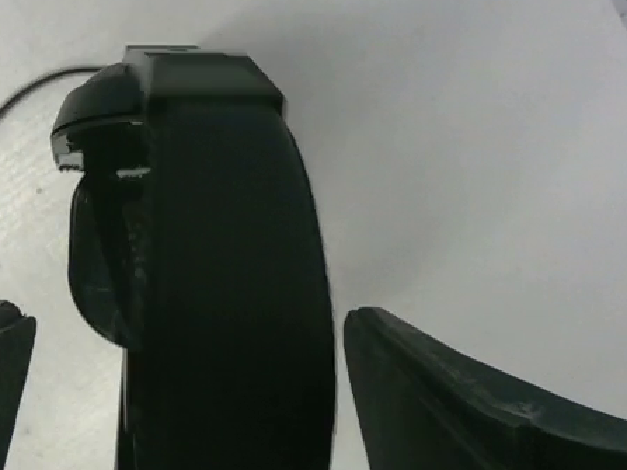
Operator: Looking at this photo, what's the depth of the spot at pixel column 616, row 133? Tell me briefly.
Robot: The z-distance from the camera to the spot at pixel column 616, row 133 is 13.0 in.
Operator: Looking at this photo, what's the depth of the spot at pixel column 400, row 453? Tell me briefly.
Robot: The z-distance from the camera to the spot at pixel column 400, row 453 is 4.3 in.
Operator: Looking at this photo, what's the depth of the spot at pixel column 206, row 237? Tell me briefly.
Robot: The z-distance from the camera to the spot at pixel column 206, row 237 is 4.6 in.
